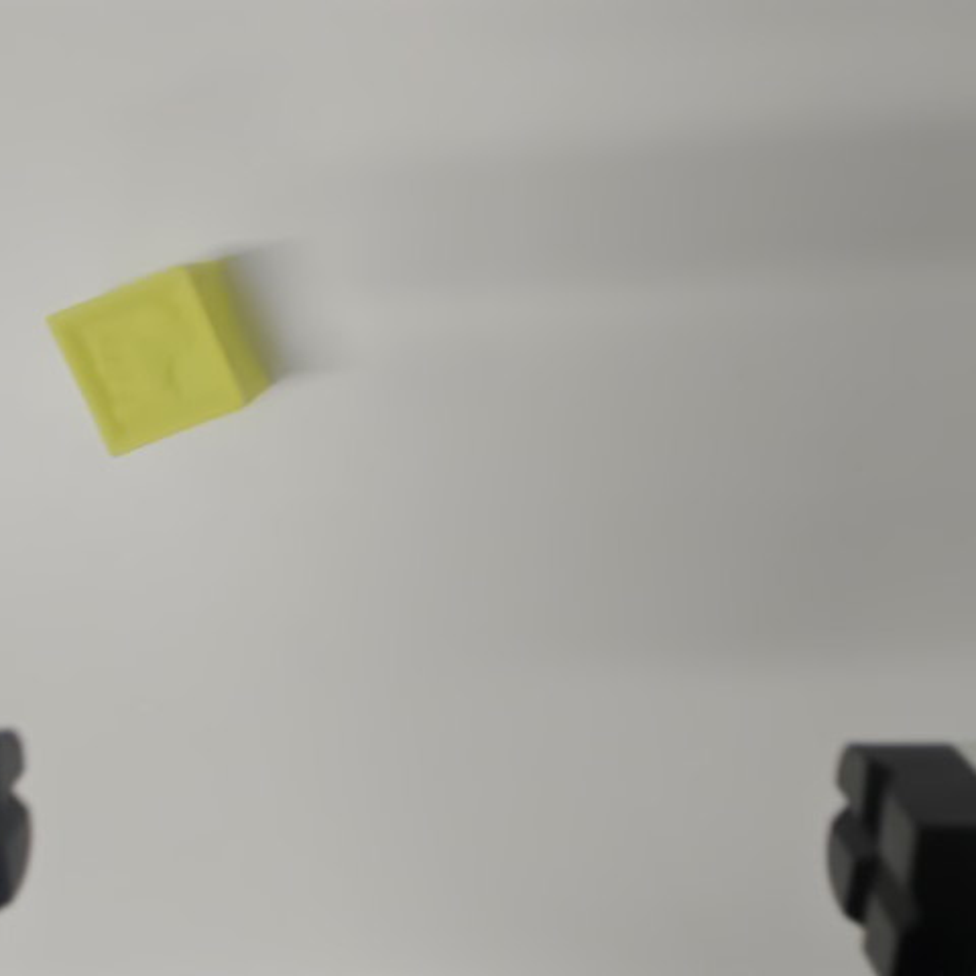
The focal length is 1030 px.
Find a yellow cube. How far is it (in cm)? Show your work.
Position in the image: (163, 360)
Opposite edges: (80, 386), (245, 323)
Apparent size = √((245 - 80)² + (386 - 323)²) = 177 px
Real size ≈ 6.6 cm
Distance from the camera = focal length × real size / apparent size = 1030 × 6.6 / 177 = 38.4 cm
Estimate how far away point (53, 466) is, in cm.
43.1
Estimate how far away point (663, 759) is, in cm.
45.3
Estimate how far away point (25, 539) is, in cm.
43.9
